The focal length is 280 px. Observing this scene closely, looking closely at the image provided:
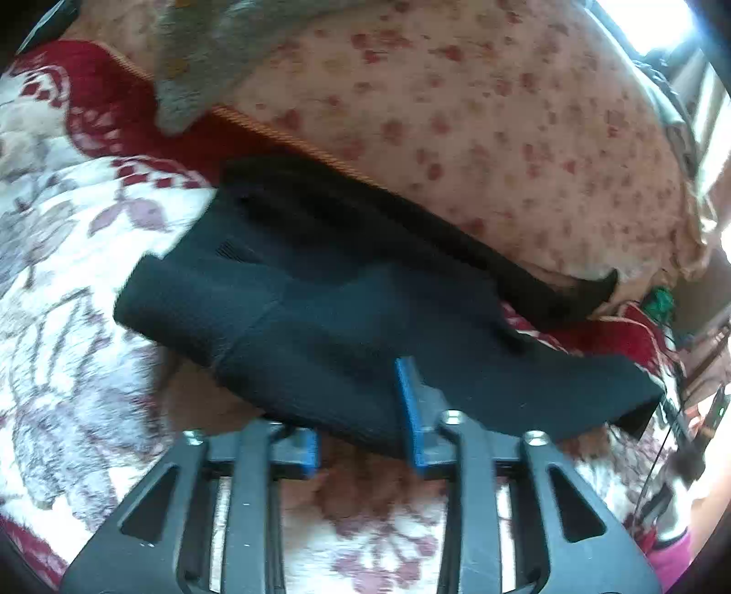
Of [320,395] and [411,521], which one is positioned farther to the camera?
[411,521]

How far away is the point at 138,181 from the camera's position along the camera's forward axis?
182 millimetres

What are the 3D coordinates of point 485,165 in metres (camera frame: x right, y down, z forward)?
(0.155, -0.167, 0.298)

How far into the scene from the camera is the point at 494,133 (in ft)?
0.924

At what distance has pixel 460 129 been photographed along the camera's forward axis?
278 mm

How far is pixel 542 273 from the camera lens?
377 millimetres

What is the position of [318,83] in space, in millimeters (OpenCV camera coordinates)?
(-48, -238, 240)

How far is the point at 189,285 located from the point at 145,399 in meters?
0.069

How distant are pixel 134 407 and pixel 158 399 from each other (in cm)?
1.5

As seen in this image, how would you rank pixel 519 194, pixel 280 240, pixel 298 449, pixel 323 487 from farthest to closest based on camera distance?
pixel 519 194 → pixel 280 240 → pixel 323 487 → pixel 298 449

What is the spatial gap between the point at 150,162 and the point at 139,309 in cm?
24.1

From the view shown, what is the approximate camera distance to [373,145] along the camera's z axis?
278 millimetres

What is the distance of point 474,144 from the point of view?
287 mm

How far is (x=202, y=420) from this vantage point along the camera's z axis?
11.0 centimetres

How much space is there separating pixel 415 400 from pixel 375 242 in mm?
151

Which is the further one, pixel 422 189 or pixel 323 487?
pixel 422 189

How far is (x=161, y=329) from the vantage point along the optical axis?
79 millimetres

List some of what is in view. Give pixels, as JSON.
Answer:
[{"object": "floral red-and-cream bed blanket", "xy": [69, 256]}, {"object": "grey garment", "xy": [206, 60]}, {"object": "black pants", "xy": [347, 320]}]
